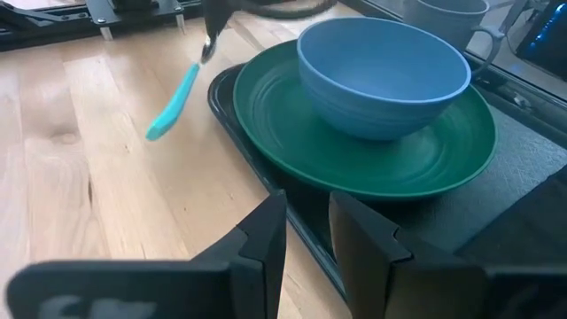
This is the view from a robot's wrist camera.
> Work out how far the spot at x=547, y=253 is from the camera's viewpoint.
Around 0.21 m
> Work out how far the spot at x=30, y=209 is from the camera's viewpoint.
Around 0.22 m
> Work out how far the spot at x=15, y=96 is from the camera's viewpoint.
Around 0.31 m
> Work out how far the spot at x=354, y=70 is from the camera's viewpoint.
Around 0.31 m
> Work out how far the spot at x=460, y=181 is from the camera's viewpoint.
Around 0.22 m
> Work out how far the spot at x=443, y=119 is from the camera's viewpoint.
Around 0.30 m
